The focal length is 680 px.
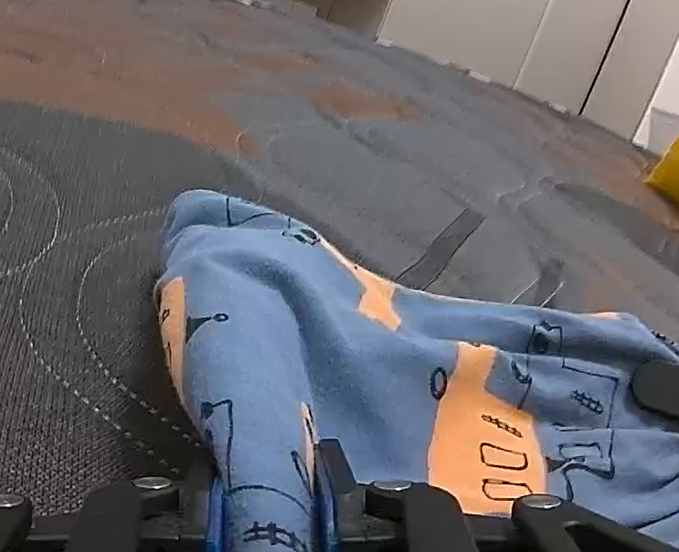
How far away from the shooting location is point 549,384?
213 millimetres

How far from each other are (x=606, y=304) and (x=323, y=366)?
39.6 cm

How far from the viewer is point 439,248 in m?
0.470

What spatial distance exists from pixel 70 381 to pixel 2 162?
18.5cm

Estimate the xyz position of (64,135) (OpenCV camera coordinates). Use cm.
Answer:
(-17.6, -9.1, 41.0)

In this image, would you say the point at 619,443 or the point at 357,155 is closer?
the point at 619,443

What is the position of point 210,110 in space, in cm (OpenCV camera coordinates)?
(-10.6, -13.9, 55.6)

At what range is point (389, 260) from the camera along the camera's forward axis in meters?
0.417

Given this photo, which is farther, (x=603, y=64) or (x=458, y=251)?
(x=603, y=64)

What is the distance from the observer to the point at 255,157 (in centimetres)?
49.6

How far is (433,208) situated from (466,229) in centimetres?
3.2

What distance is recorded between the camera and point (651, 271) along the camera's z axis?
2.137 feet

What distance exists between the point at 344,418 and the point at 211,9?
98.8cm

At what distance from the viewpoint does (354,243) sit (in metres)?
0.420

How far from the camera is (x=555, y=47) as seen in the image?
1.951 meters

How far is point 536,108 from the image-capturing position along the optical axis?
1371mm

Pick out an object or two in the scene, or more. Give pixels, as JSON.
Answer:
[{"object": "blue-and-orange pants", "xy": [412, 366]}]

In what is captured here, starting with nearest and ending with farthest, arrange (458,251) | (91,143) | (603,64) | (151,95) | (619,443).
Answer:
1. (619,443)
2. (91,143)
3. (458,251)
4. (151,95)
5. (603,64)
